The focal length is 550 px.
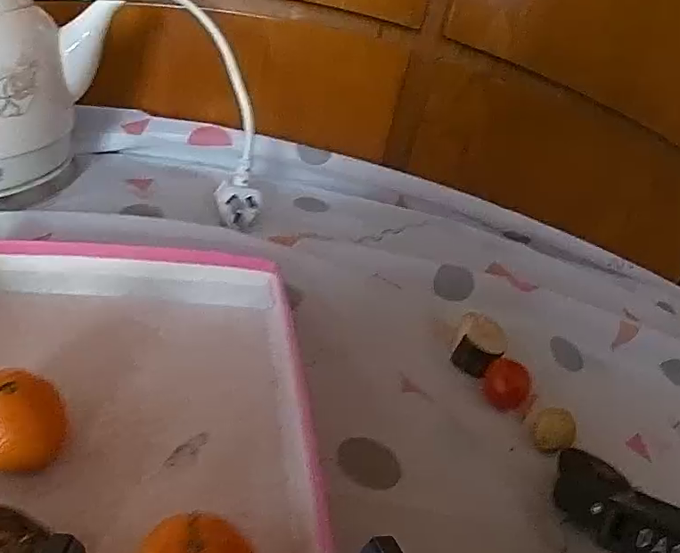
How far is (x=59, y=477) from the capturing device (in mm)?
177

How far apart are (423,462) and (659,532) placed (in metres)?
0.119

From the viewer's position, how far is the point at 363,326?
1.042 ft

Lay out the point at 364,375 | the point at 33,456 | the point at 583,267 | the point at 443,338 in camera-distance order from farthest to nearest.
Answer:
the point at 583,267 → the point at 443,338 → the point at 364,375 → the point at 33,456

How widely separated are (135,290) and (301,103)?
0.278 metres

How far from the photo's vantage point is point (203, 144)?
1.501ft

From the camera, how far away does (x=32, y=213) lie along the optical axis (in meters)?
0.322

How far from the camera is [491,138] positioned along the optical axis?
0.510 m

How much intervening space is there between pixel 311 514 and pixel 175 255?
16.6cm

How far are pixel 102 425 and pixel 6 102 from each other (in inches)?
9.65

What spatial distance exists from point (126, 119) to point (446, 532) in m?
0.420

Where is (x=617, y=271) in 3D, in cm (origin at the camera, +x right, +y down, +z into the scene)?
(30.3, -2.0, 54.4)

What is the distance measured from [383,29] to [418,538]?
0.418 metres

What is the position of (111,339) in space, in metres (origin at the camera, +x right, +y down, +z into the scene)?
(-0.111, 0.029, 0.251)

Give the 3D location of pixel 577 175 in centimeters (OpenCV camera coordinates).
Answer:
(24.7, -11.3, 52.4)

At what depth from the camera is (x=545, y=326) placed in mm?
394

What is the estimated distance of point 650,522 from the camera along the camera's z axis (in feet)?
0.527

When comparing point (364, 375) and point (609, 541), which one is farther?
point (364, 375)

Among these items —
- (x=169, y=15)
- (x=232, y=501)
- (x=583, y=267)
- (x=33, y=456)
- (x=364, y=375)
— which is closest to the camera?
(x=33, y=456)

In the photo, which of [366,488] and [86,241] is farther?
[86,241]

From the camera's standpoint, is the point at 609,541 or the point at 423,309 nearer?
the point at 609,541

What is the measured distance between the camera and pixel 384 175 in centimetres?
49.7

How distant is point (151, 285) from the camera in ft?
0.932
